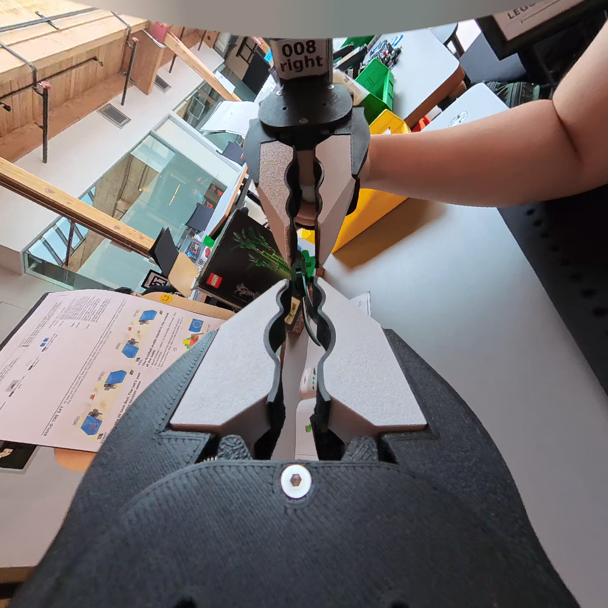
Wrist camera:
**In this picture, how far from the camera is the point at x=334, y=440?**
approximately 39.5 centimeters

**How far from the camera would you say the point at x=381, y=49 is?**
approximately 97.5 centimeters

**Compared with the point at x=268, y=100, is the point at x=184, y=498 farther from the camera?**
nope

